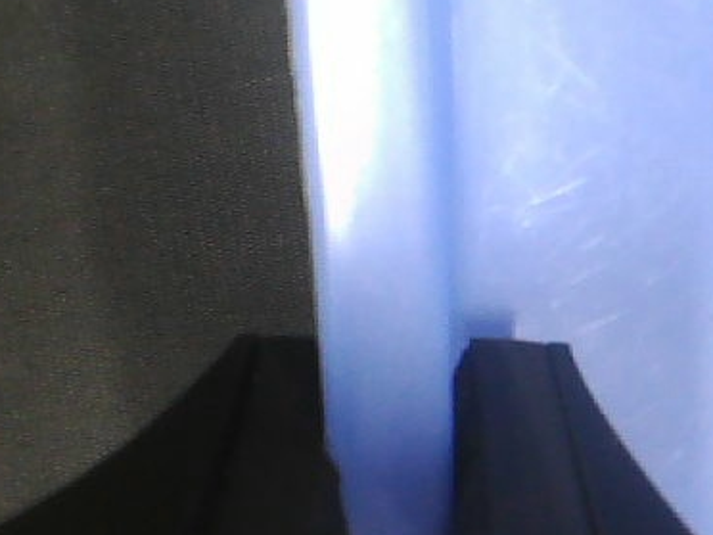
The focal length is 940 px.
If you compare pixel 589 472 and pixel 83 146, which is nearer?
pixel 589 472

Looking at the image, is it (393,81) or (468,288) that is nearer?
(393,81)

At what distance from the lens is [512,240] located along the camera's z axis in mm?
141

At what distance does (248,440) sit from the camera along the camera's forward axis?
0.298ft

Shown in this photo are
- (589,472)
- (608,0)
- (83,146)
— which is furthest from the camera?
(83,146)

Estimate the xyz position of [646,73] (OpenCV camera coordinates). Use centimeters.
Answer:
(4.0, -2.7, 12.9)

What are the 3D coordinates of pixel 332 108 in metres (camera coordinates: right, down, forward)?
(-0.002, -0.016, 0.096)

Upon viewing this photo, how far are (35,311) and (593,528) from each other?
0.215 m

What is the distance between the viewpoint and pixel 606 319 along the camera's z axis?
144 millimetres

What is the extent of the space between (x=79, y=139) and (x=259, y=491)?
0.631ft

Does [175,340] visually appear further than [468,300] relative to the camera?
Yes

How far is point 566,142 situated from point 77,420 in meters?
0.182

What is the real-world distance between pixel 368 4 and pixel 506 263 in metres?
0.058

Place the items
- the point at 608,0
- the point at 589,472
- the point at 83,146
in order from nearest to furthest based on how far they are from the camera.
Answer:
1. the point at 589,472
2. the point at 608,0
3. the point at 83,146

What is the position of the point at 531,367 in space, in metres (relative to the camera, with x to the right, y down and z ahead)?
(0.019, 0.011, 0.105)

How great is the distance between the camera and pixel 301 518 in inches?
3.23

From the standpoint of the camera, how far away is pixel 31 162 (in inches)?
10.17

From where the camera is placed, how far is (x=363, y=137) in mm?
98

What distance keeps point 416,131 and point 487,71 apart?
0.110 ft

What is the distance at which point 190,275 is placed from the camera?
9.98 inches

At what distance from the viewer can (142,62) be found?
24.6 cm

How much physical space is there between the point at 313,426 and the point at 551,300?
2.32 inches

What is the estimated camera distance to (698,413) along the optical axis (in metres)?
0.148
